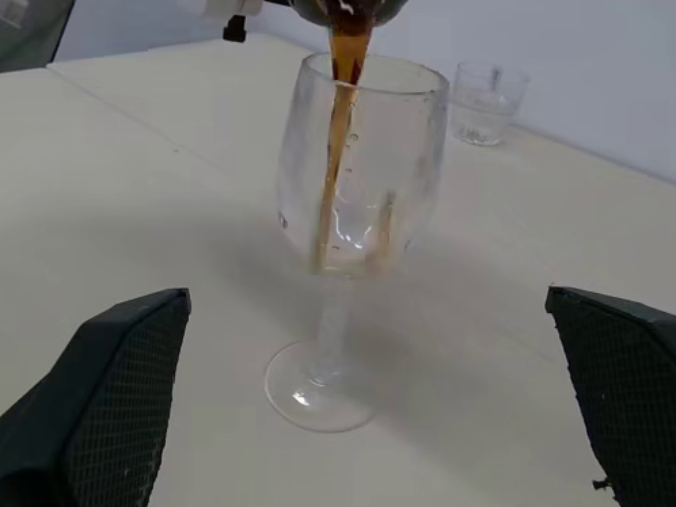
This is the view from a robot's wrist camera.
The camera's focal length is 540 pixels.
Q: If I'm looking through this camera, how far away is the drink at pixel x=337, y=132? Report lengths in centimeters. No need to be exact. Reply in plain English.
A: Close to 19 centimeters.
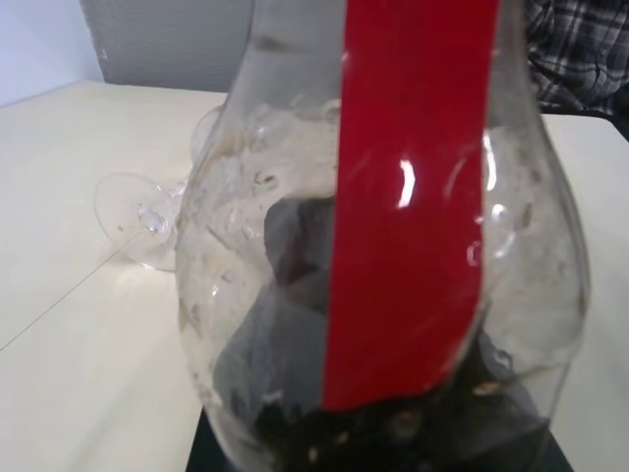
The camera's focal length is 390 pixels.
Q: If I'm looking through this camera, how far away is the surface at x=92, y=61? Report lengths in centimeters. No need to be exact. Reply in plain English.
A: Close to 66 centimeters.
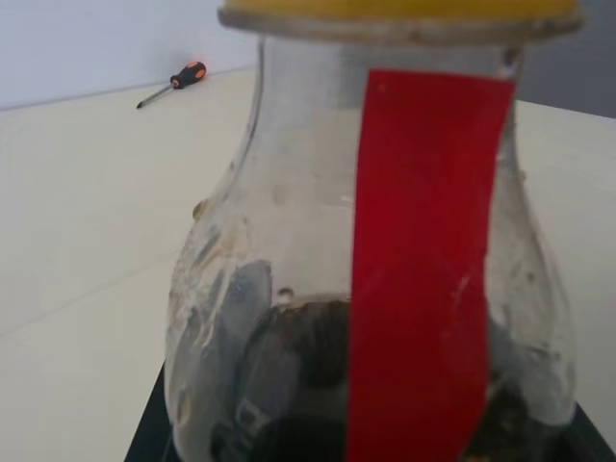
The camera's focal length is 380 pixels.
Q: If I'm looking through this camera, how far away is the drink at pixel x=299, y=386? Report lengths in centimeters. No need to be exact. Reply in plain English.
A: Close to 6 centimeters.
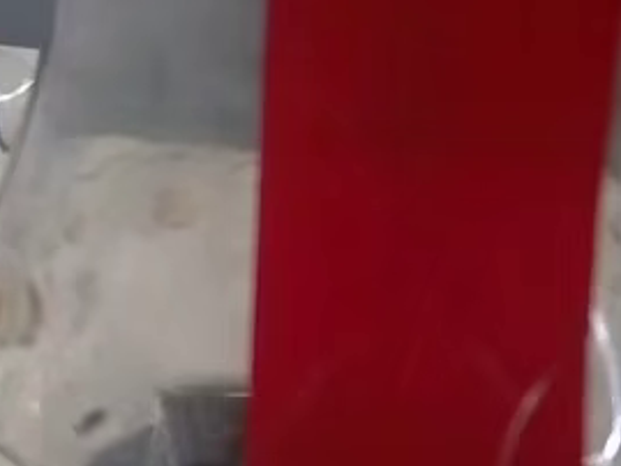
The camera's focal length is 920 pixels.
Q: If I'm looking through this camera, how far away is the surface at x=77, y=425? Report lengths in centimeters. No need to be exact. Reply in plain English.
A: Close to 12 centimeters.
